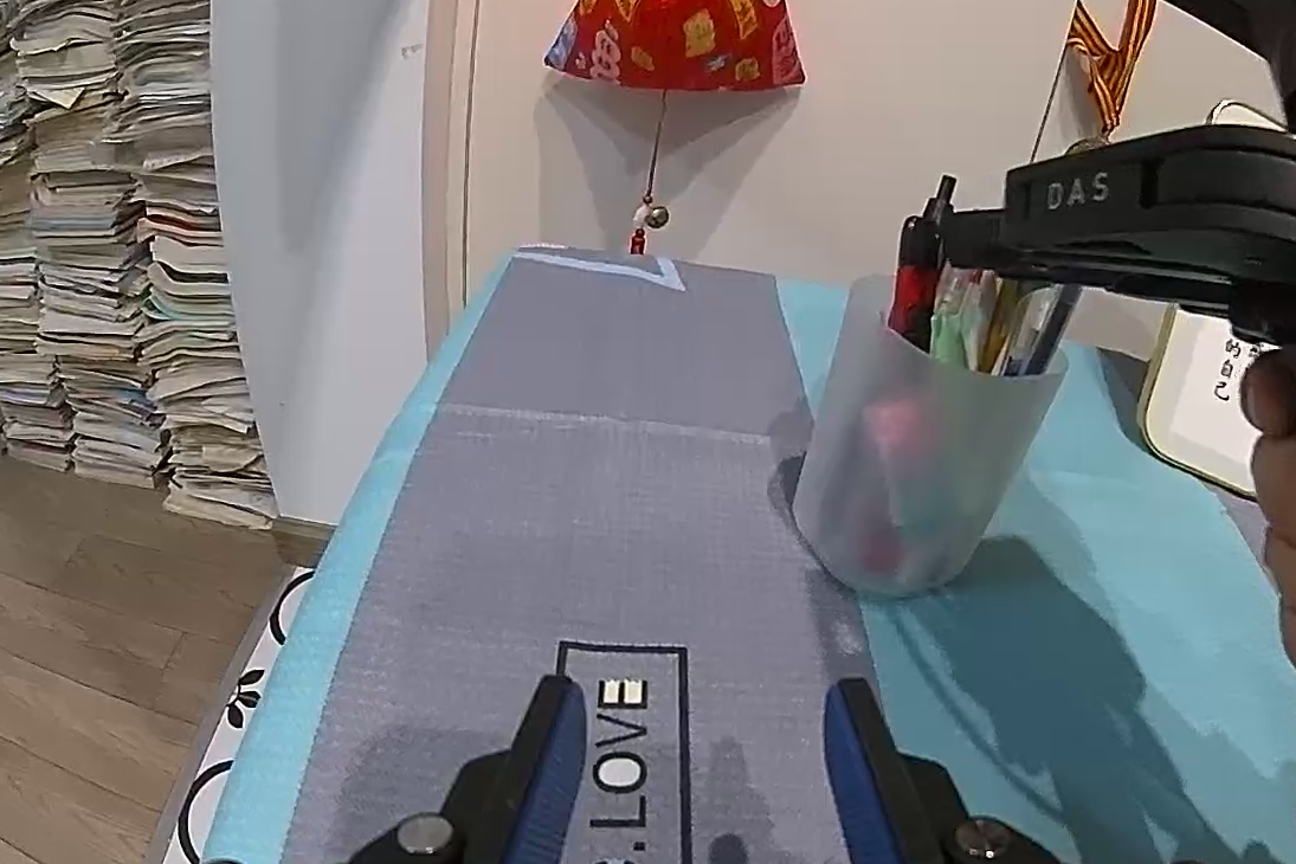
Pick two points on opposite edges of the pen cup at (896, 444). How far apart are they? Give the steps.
Actual size ~ 7.0 cm
Endpoints: (817, 409), (1004, 492)
Size in pixels = sqrt((1004 - 817)**2 + (492 - 409)**2) = 205 px
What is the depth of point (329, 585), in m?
0.21
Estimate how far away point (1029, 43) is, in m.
0.50
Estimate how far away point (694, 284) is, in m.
0.43
